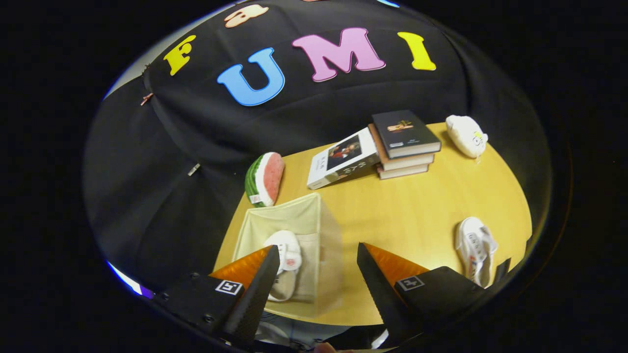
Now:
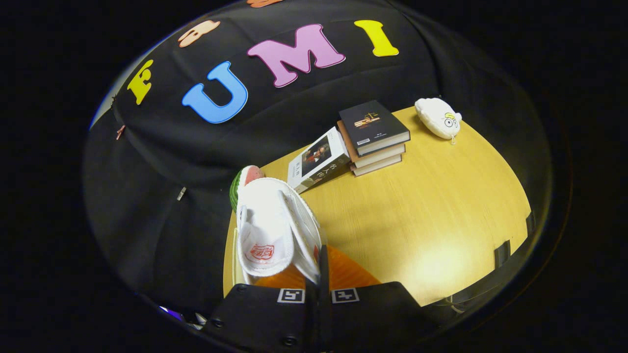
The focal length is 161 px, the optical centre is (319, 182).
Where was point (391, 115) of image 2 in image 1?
[424, 126]
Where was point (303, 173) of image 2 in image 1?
[328, 167]
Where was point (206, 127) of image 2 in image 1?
[235, 108]
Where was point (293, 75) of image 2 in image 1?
[333, 73]
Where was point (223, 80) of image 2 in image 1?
[263, 65]
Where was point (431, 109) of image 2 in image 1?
[461, 126]
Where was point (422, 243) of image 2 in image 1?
[435, 253]
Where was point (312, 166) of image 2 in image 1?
[339, 161]
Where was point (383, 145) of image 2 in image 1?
[415, 151]
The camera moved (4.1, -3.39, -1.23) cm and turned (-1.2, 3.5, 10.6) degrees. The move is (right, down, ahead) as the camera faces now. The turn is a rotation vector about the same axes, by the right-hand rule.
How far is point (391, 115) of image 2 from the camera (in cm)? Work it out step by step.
In image 1: (424, 126)
Lens distortion: too large to triangulate
Depth by eye ≈ 45.4 cm
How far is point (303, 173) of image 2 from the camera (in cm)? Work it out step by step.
In image 1: (328, 167)
Lens distortion: small
Without the rotation = (328, 167) rotated by (1.2, -3.5, -10.6) degrees = (315, 163)
Parallax in x = 315 - 303 = 12 px
Pixels from centre = 315 - 319 = -4 px
Depth = (focal length · move right - pixels from centre · move ahead) / parallax = (161 · 4.1 - (-4) · (-1.23)) / 12 = (660.1 - 4.92) / 12 = 655.18 / 12 = 54.6 cm
